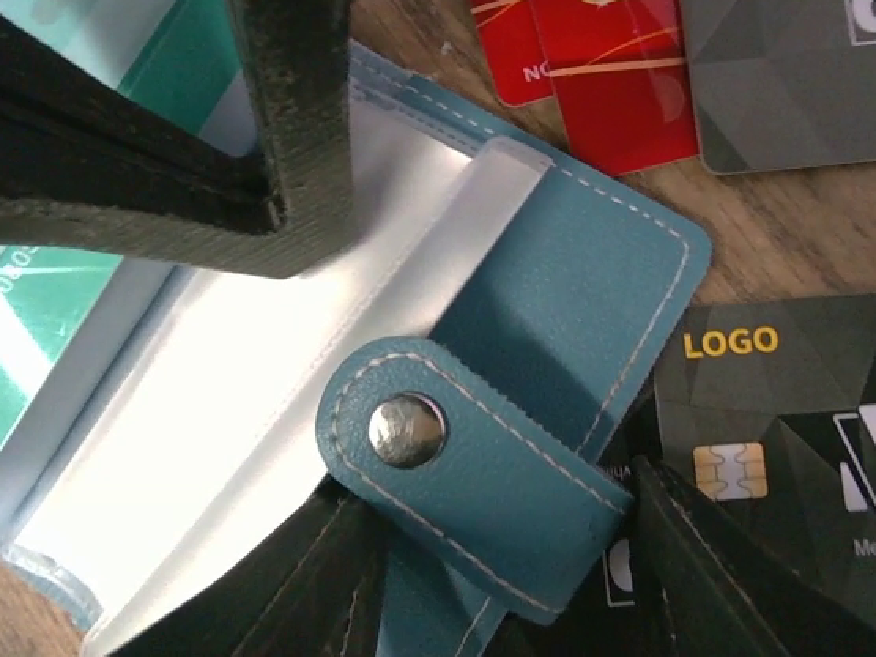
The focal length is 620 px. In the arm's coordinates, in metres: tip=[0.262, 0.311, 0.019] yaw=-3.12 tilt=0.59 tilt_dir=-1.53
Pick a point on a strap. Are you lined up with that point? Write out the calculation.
Strap: pixel (506, 506)
Where the gripper would land: (508, 500)
Offset right in the image ≈ 0.000 m
Offset up in the image ≈ 0.002 m
Image right, in the arm's axes = (cos(yaw), sin(yaw)) = (cos(-3.12), sin(-3.12)) = (-1.000, -0.022)
Image up, in the arm's axes = (-sin(yaw), cos(yaw)) = (0.022, -1.000)
Move = offset right * image right + offset up * image up = 0.000 * (-1.000, -0.022) + 0.002 * (0.022, -1.000) = (0.000, -0.002) m
New position = tip + move = (0.262, 0.311) + (0.000, -0.002) = (0.262, 0.309) m
Length of the move = sqrt(0.000^2 + (-0.002)^2) = 0.002 m
Lined up (within 0.02 m)? 0.002 < 0.02, so yes
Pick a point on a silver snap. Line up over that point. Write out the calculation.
Silver snap: pixel (408, 421)
Where the gripper would land: (508, 500)
Offset right in the image ≈ -0.012 m
Offset up in the image ≈ 0.013 m
Image right, in the arm's axes = (cos(yaw), sin(yaw)) = (cos(-3.12), sin(-3.12)) = (-1.000, -0.022)
Image up, in the arm's axes = (-sin(yaw), cos(yaw)) = (0.022, -1.000)
Move = offset right * image right + offset up * image up = -0.012 * (-1.000, -0.022) + 0.013 * (0.022, -1.000) = (0.012, -0.013) m
New position = tip + move = (0.262, 0.311) + (0.012, -0.013) = (0.274, 0.298) m
Length of the move = sqrt(0.012^2 + (-0.013)^2) = 0.018 m
Lined up before moving (within 0.02 m)? 0.018 < 0.02, so yes
